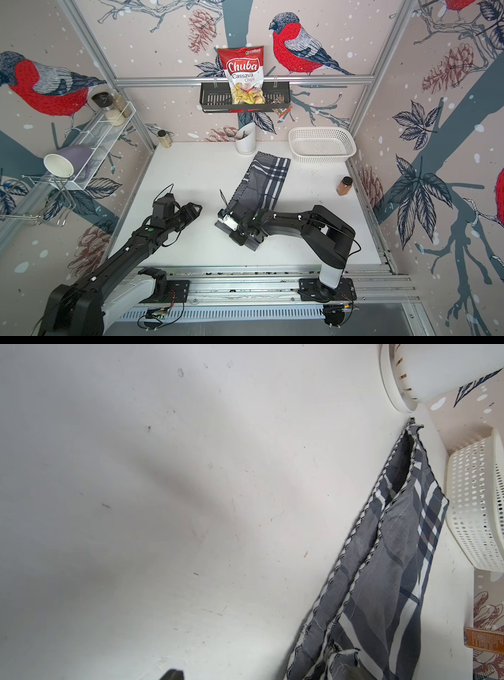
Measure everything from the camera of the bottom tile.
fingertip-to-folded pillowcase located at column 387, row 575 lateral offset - Right 160 mm.
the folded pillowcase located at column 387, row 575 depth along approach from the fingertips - 196 mm.
